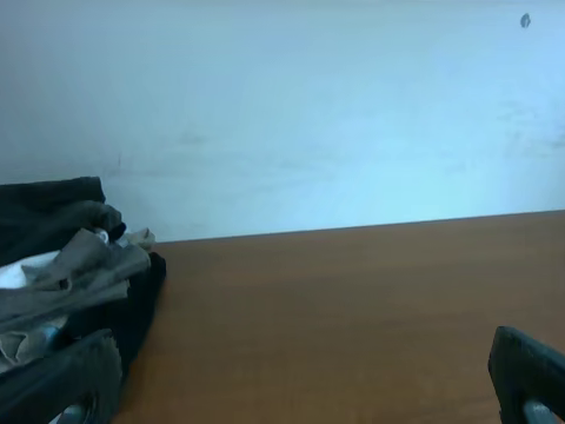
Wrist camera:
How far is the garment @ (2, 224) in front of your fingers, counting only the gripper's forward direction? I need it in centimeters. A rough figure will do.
25

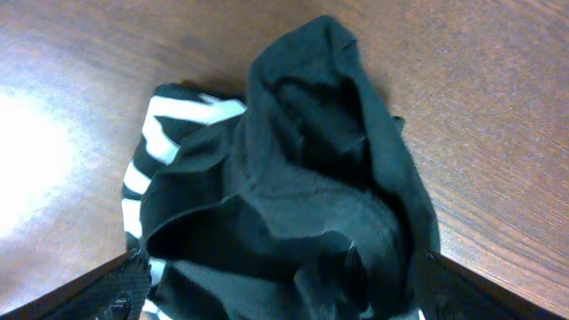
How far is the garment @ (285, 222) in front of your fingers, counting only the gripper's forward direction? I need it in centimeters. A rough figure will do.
4

